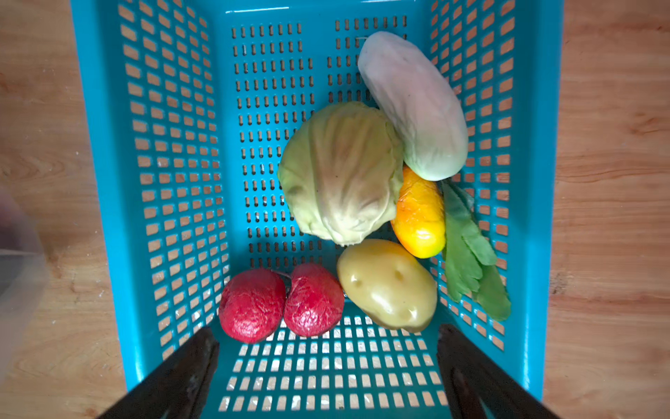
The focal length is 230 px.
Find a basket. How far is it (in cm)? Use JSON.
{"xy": [206, 77], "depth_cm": 21.1}
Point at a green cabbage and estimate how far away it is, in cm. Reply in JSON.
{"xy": [340, 166], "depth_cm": 14.7}
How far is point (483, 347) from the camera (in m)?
0.18
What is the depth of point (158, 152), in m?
0.17
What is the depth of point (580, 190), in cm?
23.6
